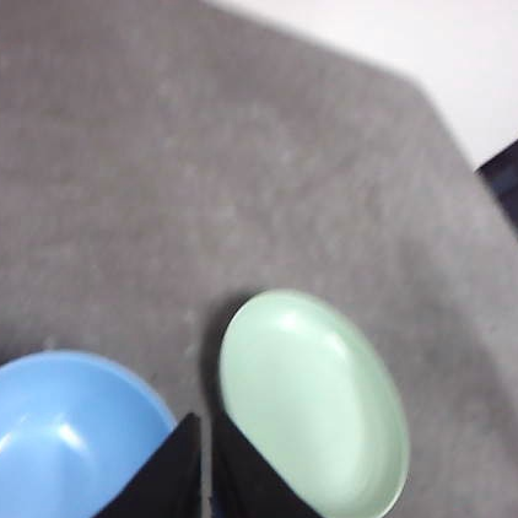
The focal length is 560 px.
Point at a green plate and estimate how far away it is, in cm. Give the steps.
Pixel: (311, 393)
Edges: (239, 310), (398, 495)
Apparent size = √((398 − 239)² + (495 − 310)²) = 244 px
Physical size ≈ 20.0 cm
Distance from the camera = focal length × physical size / apparent size = 560 × 20.0 / 244 = 45.9 cm
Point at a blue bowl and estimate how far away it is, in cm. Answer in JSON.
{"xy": [48, 436], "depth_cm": 33.7}
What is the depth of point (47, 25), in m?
0.539
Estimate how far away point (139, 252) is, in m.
0.464
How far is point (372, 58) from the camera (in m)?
1.039
